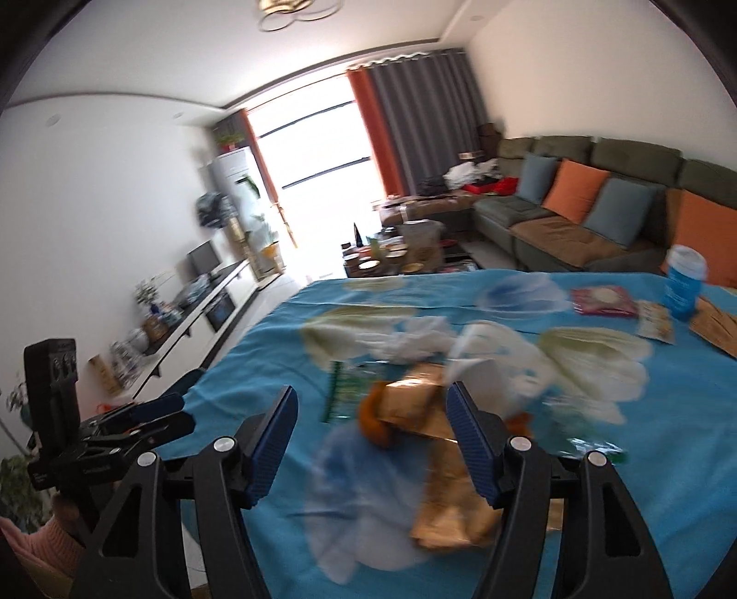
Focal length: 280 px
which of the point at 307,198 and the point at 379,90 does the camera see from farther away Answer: The point at 307,198.
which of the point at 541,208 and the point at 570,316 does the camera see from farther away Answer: The point at 541,208.
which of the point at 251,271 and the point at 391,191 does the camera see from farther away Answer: The point at 391,191.
